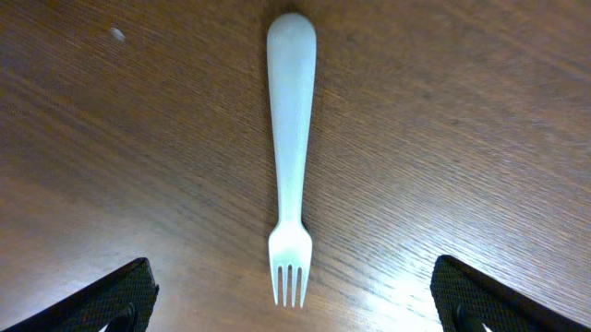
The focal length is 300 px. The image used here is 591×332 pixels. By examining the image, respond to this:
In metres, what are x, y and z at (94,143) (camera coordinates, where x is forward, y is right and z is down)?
(0.165, -0.112, -0.013)

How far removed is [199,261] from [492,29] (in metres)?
0.203

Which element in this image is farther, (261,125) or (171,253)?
(171,253)

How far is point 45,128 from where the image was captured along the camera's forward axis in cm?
16.3

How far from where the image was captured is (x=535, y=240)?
0.174 metres

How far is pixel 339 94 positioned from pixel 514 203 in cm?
11.7

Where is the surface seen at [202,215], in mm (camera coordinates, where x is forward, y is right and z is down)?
(179, -56, 29)

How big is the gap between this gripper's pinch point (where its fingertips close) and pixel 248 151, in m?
0.083

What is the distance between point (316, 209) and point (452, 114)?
0.088 meters

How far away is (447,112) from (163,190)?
0.160m

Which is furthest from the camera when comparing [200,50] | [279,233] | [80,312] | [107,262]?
[107,262]

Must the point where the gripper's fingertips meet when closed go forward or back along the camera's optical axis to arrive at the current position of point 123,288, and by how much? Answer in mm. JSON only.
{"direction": "back", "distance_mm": 17}

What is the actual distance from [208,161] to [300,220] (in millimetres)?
61

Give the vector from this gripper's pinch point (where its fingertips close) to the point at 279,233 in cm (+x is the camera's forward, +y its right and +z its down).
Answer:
(7.8, -0.9, 0.5)

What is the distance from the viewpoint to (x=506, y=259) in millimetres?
180

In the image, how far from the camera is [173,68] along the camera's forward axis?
0.148 metres

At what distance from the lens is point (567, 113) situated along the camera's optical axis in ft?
0.482

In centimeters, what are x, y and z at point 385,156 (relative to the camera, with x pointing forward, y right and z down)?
(16.0, 4.7, -0.6)

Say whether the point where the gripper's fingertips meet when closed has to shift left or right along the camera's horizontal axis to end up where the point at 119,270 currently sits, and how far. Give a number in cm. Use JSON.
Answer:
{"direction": "left", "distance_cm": 4.7}

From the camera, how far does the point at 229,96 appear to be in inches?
5.99

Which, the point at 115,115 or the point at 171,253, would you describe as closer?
the point at 115,115

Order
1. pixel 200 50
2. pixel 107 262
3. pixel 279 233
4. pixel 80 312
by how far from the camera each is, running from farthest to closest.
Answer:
pixel 107 262 > pixel 279 233 > pixel 200 50 > pixel 80 312

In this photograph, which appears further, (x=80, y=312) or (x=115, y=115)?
(x=115, y=115)

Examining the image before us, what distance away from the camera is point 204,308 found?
207 mm

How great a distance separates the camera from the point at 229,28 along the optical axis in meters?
0.140

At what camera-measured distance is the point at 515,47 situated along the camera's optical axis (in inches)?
5.40

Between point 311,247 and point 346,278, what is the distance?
0.033m
